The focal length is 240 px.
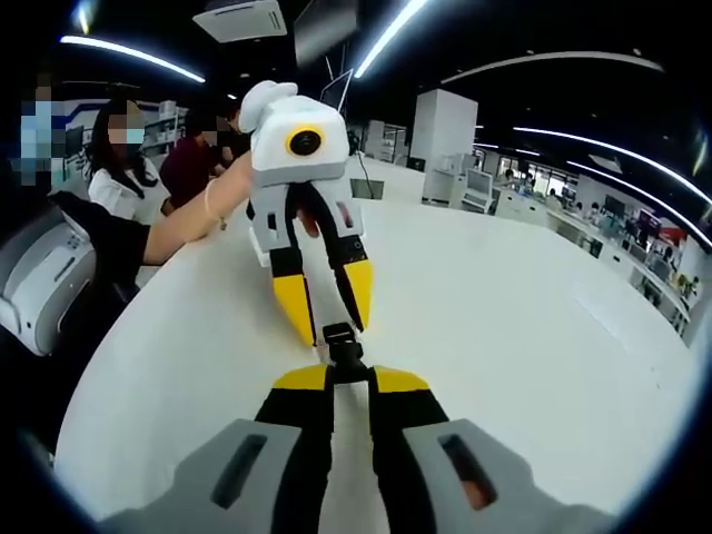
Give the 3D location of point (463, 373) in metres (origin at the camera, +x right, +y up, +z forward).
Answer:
(0.076, -0.076, 0.139)

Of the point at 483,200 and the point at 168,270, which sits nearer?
the point at 168,270

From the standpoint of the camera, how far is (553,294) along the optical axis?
245mm

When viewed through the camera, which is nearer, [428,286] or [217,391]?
[217,391]

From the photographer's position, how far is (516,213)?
224.7 centimetres

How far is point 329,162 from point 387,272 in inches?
5.70

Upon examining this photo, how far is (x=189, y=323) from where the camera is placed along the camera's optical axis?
152 mm

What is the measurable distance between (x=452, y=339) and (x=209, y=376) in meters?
0.179

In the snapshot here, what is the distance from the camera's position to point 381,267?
26.9 centimetres

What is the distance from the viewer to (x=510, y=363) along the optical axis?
0.474ft

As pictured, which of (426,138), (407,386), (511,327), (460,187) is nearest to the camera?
(407,386)

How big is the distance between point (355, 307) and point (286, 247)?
63 millimetres

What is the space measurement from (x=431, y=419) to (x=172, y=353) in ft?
0.552

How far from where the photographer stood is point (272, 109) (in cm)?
12.9

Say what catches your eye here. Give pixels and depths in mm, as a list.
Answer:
- buckle (345, 350): 135 mm
- table (535, 334): 173 mm

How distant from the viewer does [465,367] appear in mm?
144

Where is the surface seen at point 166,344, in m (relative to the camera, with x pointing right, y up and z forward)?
(-0.143, -0.060, 0.126)

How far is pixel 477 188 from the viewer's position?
2873 mm
